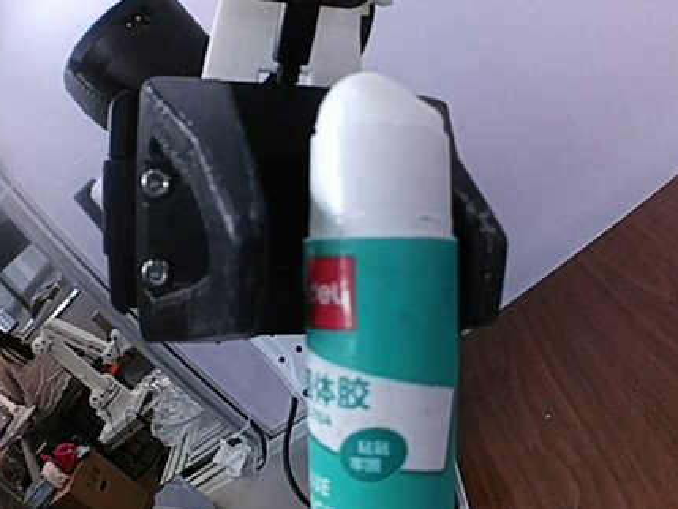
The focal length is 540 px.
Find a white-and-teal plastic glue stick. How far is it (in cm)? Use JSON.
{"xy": [381, 245], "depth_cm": 6.9}
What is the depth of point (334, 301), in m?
0.071
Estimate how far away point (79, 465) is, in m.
2.533
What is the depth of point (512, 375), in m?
0.560
